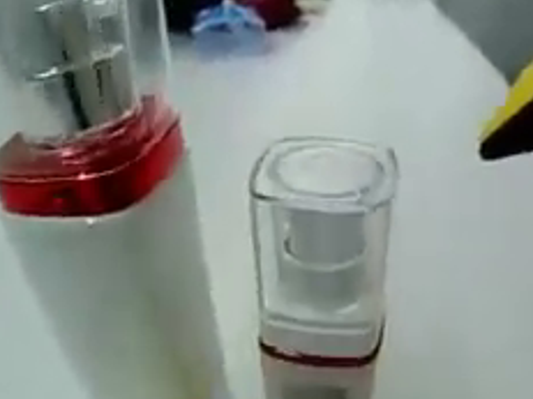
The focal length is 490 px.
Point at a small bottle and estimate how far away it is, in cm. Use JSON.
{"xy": [321, 319], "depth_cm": 10.1}
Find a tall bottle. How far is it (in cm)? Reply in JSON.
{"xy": [104, 220], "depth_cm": 9.0}
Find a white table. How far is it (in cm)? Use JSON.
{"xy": [524, 300], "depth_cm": 23.9}
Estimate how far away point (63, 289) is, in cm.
10.0
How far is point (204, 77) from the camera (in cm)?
55.2
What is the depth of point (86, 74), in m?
0.08
